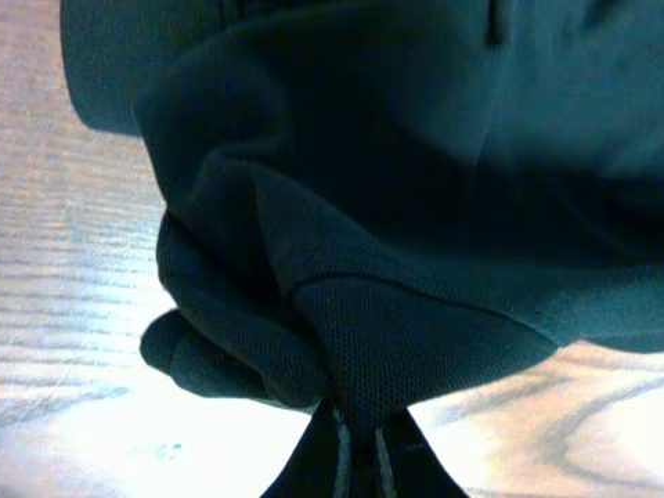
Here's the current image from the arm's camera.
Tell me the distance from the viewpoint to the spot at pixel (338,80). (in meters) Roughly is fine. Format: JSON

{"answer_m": 0.19}

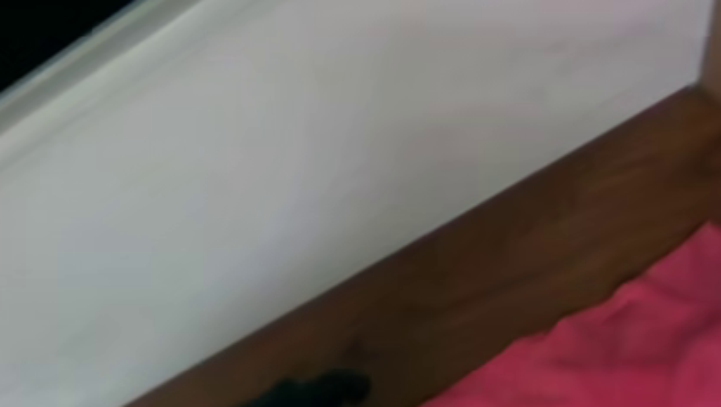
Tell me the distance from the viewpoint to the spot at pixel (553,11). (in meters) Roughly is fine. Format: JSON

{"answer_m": 0.51}

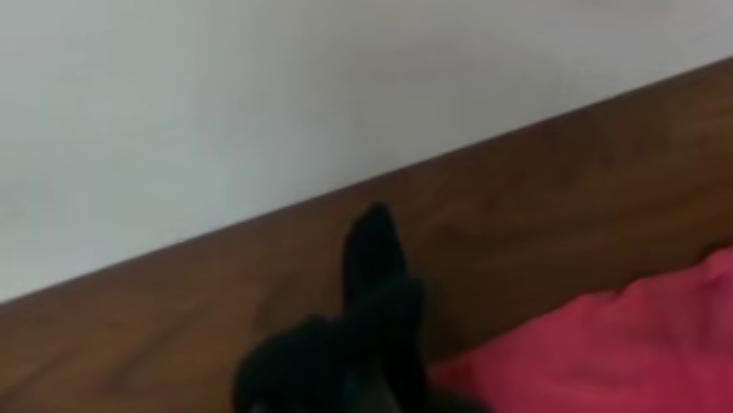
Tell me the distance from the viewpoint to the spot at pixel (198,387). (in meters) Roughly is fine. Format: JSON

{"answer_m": 0.58}

